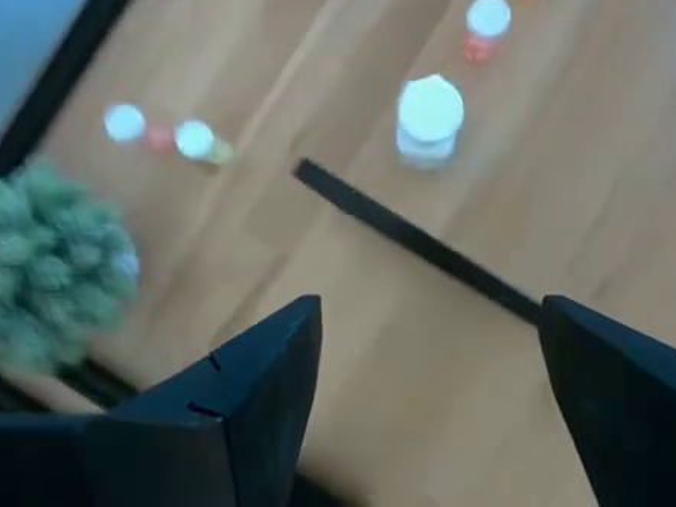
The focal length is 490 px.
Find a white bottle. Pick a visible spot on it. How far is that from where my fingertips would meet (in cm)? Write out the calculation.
Where the fingertips would meet: pixel (429, 324), depth ≈ 11.0 cm
White bottle: pixel (431, 101), depth ≈ 29.7 cm
Forward = object depth − fingertip depth = 29.7 − 11.0 = 18.7 cm
Right of the fingertips ≈ 1.9 cm
Down from the fingertips ≈ -10.2 cm
Distance = √(forward² + right² + down²) = √(18.7² + 1.9² + (-10.2)²) = 21.4 cm
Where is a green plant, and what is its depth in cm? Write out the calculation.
Location: (15, 271)
Edge pixels: (14, 177), (14, 369)
Apparent size = 369 − 177 = 192 px
True size ≈ 12.5 cm
Depth = focal length × true size ÷ apparent size = 490 × 12.5 ÷ 192 = 31.9 cm
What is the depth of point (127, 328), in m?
0.43
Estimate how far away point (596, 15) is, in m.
0.38
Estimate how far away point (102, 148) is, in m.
0.43
